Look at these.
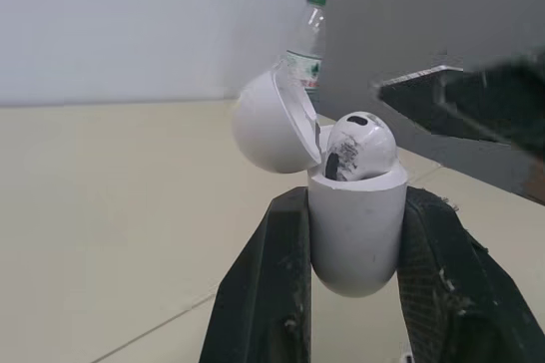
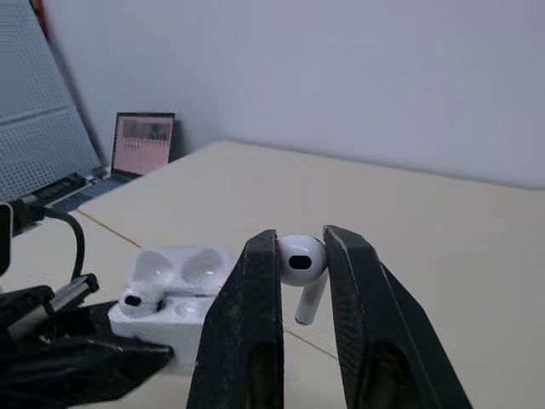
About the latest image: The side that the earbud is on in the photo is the left.
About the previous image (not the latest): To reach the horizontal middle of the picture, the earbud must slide left.
